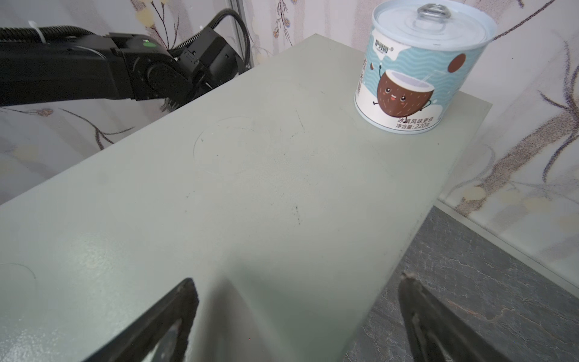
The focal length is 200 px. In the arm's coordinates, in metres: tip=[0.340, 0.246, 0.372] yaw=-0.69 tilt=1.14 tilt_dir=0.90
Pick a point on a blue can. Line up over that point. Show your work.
Blue can: at (429, 40)
Spot straight below the gripper: (295, 296)
Offset right in the picture ≈ 0.083 m
Offset up in the picture ≈ 0.118 m
Picture right, in the arm's axes = (cos(yaw), sin(yaw)) = (cos(-0.69), sin(-0.69)) = (0.771, -0.637)
Picture up, in the arm's axes = (-sin(yaw), cos(yaw)) = (0.637, 0.771)
Move = offset right × picture right + offset up × picture up = 0.083 × (0.771, -0.637) + 0.118 × (0.637, 0.771) = (0.139, 0.038) m
Goal = tip + move = (0.340, 0.246) + (0.139, 0.038) = (0.479, 0.284) m
Distance to move = √(0.139² + 0.038²) = 0.144 m
Lined up before the move (within 0.02 m)? 0.144 ≥ 0.02, so no
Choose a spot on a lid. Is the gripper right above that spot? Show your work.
Lid: at (445, 25)
Spot straight below the gripper: (295, 296)
Offset right in the picture ≈ 0.101 m
Offset up in the picture ≈ 0.137 m
Picture right, in the arm's axes = (cos(yaw), sin(yaw)) = (cos(-0.69), sin(-0.69)) = (0.771, -0.637)
Picture up, in the arm's axes = (-sin(yaw), cos(yaw)) = (0.637, 0.771)
Move = offset right × picture right + offset up × picture up = 0.101 × (0.771, -0.637) + 0.137 × (0.637, 0.771) = (0.165, 0.041) m
Goal = tip + move = (0.340, 0.246) + (0.165, 0.041) = (0.505, 0.287) m
Distance to move = √(0.165² + 0.041²) = 0.170 m
Lined up (within 0.02 m)? 0.170 ≥ 0.02, so no
